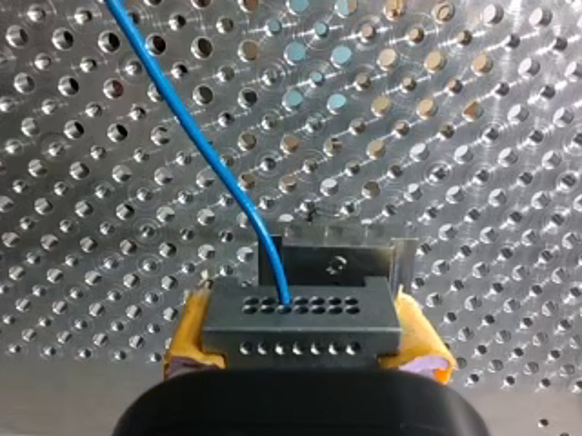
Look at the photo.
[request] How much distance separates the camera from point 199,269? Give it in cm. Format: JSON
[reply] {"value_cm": 28.9}
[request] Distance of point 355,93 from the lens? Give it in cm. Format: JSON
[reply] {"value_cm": 24.7}
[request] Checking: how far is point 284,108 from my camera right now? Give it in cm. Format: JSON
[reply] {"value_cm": 25.2}
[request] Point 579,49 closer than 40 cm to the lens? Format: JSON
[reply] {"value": true}
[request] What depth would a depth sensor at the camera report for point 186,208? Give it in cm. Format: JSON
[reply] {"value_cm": 27.5}
